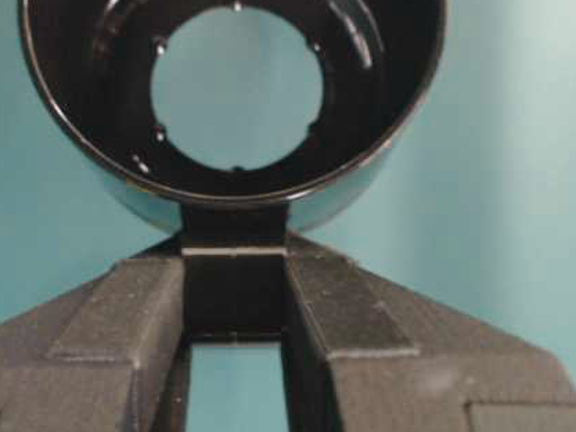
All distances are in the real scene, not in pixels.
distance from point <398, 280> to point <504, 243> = 14 cm.
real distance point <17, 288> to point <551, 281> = 19 cm.
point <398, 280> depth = 14 cm.
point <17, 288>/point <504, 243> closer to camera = Point <17, 288>.
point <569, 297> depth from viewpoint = 27 cm.
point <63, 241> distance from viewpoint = 26 cm.
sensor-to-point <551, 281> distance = 27 cm.
